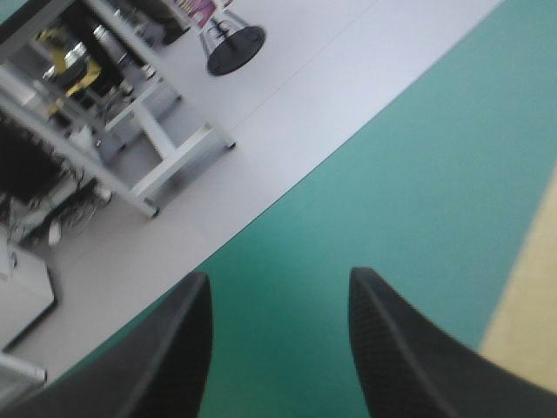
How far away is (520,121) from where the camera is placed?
467 mm

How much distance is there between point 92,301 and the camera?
6.421 feet

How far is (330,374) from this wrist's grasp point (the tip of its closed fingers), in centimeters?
34.8

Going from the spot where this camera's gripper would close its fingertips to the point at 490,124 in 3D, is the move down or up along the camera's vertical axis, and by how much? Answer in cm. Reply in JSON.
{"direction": "up", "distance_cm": 10.2}

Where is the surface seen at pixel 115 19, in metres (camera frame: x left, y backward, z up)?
(0.619, -1.687, 0.653)

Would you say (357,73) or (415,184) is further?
(357,73)

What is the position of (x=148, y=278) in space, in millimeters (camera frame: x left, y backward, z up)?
(541, -1853, -389)

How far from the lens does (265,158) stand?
190.6cm

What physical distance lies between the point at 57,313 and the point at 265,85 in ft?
4.961

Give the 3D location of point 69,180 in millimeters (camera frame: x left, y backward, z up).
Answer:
(1214, -2563, 41)

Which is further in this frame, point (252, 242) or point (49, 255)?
point (49, 255)

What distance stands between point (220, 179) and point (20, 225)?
4.437ft

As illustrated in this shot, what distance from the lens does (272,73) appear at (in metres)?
2.308

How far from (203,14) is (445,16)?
1303 mm

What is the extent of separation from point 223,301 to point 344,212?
7.66 inches

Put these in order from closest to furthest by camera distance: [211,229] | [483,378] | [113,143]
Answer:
[483,378]
[211,229]
[113,143]

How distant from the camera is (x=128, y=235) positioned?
84.06 inches

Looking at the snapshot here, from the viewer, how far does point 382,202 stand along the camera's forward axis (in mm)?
508

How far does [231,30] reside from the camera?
113.60 inches

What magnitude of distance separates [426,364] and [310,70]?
7.059 ft

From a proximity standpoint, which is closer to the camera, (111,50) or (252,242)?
(252,242)

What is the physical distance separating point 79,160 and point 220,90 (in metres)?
0.952

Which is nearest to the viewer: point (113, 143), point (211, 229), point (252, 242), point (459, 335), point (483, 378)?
point (483, 378)

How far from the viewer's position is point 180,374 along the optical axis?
89 millimetres

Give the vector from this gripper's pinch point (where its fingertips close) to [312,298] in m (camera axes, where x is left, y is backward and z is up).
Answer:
(-0.042, -0.368, -0.094)

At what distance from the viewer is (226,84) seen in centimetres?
252.7

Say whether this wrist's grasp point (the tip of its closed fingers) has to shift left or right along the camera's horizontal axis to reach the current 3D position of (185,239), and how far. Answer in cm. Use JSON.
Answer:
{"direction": "left", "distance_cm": 38.8}
